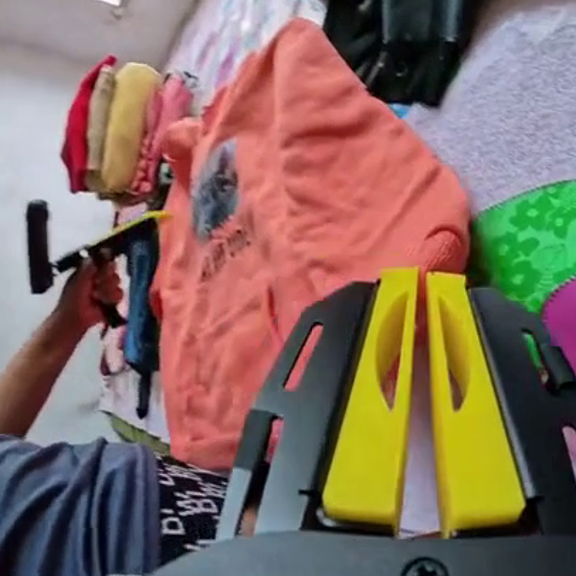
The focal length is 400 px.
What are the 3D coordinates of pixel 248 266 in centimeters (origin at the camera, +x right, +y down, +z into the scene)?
(-6.6, -3.6, 68.0)

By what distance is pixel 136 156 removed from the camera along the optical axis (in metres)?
1.288

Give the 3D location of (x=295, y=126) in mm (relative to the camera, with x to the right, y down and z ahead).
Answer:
(3, -209, 502)

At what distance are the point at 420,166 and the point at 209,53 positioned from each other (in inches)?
55.19

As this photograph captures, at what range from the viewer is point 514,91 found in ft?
0.944

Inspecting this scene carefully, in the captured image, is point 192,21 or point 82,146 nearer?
point 82,146

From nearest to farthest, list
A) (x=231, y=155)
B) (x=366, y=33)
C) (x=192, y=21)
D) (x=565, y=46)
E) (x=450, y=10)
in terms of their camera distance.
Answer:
(x=565, y=46), (x=450, y=10), (x=366, y=33), (x=231, y=155), (x=192, y=21)

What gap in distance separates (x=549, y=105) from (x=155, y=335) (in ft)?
3.848

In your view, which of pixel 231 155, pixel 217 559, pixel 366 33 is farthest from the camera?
pixel 231 155

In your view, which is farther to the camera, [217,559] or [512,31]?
[512,31]

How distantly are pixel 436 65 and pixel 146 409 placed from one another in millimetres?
1331

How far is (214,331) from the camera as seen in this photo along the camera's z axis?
0.766 m

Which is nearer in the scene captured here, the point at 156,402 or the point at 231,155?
the point at 231,155

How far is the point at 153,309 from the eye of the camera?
3.672 ft

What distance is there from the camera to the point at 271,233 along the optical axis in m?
0.584

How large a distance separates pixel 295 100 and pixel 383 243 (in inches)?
9.90

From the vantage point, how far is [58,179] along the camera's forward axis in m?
2.718

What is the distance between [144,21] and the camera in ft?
8.297

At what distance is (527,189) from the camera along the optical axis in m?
0.274

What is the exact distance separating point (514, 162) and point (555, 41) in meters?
0.122

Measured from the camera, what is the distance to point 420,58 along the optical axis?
37.8 cm

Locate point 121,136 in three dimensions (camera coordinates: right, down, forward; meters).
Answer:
(-0.578, -0.478, 1.255)

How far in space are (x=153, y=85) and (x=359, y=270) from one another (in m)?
1.262
